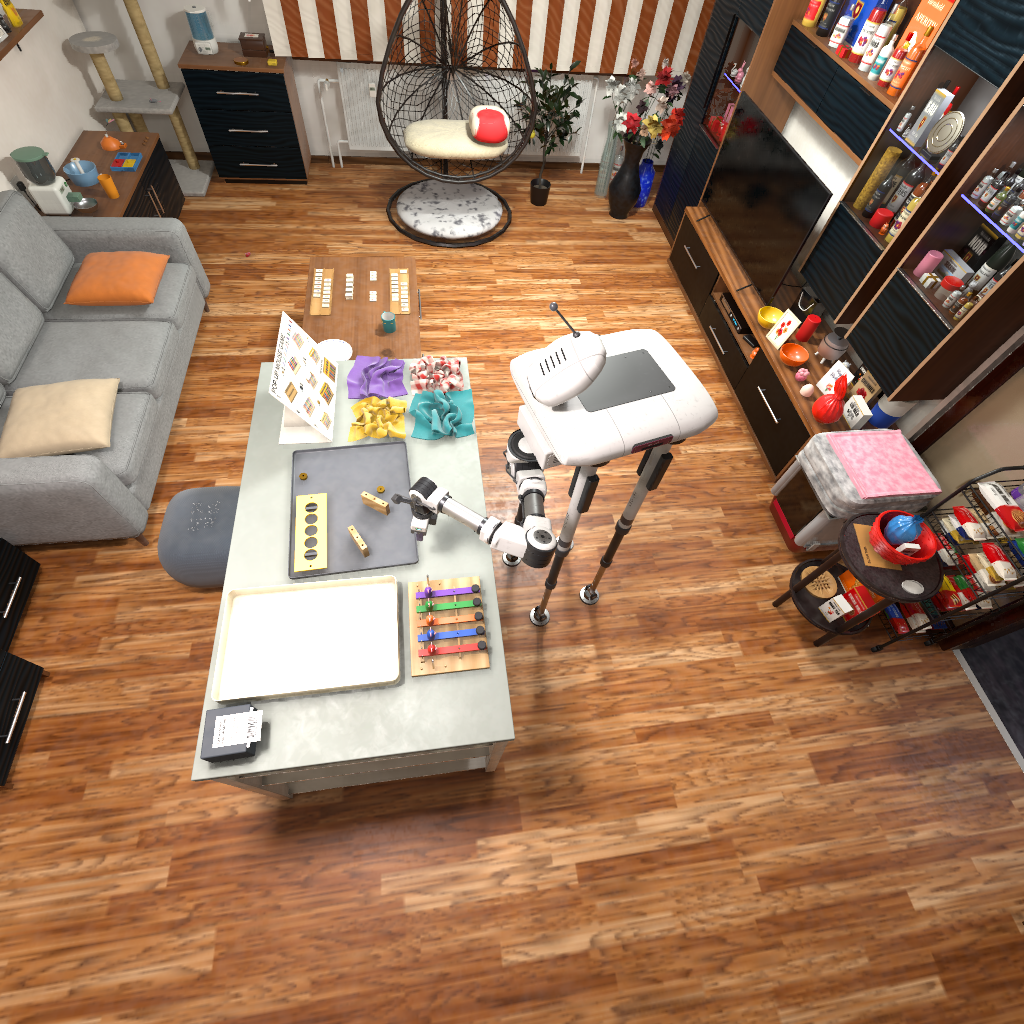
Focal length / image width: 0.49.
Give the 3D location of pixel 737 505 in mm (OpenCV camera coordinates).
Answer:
(1278, -37, 2993)

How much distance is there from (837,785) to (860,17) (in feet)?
12.439

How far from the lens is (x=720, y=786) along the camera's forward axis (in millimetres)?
2198

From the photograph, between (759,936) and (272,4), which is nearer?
(759,936)

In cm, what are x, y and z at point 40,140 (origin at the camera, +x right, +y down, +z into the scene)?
(-286.4, -225.6, 320.7)

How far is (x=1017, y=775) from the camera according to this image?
2323 millimetres

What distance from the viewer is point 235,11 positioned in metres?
3.761

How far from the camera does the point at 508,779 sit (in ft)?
7.038

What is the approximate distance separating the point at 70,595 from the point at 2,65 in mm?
3039

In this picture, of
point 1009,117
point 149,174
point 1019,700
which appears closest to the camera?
point 1009,117

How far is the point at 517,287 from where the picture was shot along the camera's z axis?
12.821ft

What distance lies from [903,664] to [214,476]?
3607 millimetres

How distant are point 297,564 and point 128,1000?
1517 millimetres

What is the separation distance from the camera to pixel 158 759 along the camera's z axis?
207.9 cm

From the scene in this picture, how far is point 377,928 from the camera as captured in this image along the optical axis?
1.857 meters

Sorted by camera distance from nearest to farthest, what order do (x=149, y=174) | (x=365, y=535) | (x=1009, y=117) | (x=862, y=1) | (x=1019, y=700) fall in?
(x=365, y=535)
(x=1009, y=117)
(x=1019, y=700)
(x=862, y=1)
(x=149, y=174)

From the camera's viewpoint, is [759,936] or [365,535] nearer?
[365,535]

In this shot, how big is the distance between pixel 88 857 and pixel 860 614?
315.0 cm

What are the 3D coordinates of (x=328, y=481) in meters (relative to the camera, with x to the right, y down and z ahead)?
(-0.656, -0.109, 1.888)

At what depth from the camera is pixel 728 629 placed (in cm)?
258.0

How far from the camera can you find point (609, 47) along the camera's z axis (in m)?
4.002

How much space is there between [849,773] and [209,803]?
2616mm
